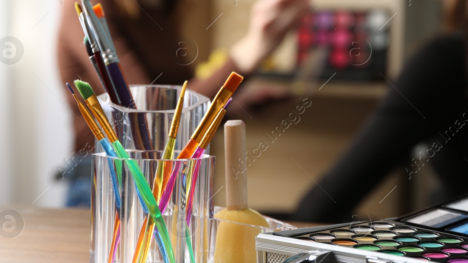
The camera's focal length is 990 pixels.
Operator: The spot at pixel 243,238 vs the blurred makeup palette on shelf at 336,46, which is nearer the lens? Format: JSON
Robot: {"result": "spot at pixel 243,238"}
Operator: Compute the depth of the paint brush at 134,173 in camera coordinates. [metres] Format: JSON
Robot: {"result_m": 0.66}
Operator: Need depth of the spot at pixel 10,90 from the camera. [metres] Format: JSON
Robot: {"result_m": 1.97}
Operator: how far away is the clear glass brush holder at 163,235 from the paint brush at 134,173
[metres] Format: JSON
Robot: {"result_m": 0.05}
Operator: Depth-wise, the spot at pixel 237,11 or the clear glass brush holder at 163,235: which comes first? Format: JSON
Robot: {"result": "clear glass brush holder at 163,235"}
